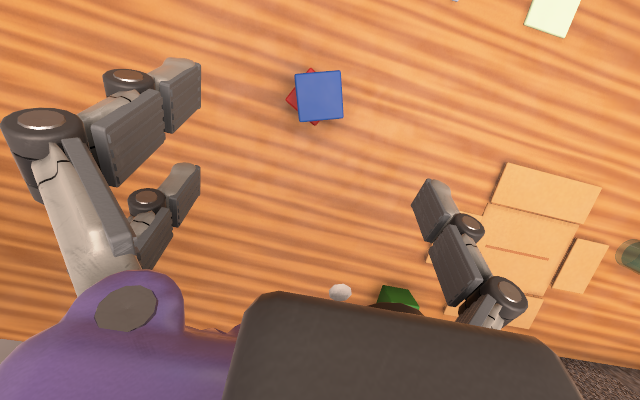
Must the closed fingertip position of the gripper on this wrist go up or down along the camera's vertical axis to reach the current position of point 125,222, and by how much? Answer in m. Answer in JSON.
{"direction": "down", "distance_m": 0.020}

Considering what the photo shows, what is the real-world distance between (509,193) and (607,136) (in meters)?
0.158

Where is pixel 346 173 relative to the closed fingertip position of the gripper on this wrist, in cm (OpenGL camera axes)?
(3.9, 2.1, -24.4)

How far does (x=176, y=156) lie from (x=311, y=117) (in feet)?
0.652

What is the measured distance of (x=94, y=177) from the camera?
0.200ft

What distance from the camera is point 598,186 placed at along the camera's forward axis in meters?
0.425

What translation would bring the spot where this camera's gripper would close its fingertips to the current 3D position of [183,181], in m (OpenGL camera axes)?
(-0.066, -0.006, 0.008)

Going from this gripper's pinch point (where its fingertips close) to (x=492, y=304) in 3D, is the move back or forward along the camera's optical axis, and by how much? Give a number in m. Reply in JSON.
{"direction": "back", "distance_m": 0.053}

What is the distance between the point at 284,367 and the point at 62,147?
3.14 inches

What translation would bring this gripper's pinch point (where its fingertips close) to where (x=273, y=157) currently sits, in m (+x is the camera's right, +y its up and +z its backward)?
(-0.059, 0.041, -0.231)

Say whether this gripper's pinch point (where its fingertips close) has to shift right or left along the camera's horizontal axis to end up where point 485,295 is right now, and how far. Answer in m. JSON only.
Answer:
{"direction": "right", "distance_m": 0.062}

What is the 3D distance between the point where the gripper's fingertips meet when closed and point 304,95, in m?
0.154

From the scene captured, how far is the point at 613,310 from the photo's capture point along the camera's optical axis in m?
0.502

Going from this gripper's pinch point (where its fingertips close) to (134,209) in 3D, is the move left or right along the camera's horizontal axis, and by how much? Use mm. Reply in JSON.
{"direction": "left", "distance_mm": 78}

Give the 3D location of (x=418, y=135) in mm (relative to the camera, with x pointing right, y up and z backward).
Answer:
(133, 87, -391)

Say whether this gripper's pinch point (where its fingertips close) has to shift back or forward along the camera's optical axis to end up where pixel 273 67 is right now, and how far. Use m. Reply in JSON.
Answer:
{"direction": "forward", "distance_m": 0.200}

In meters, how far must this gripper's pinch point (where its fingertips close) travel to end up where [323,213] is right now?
0.260

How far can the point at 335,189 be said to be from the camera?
15.86 inches

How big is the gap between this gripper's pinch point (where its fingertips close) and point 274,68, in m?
0.253

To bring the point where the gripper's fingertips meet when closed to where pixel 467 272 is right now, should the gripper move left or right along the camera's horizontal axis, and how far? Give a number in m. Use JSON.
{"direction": "right", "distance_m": 0.060}
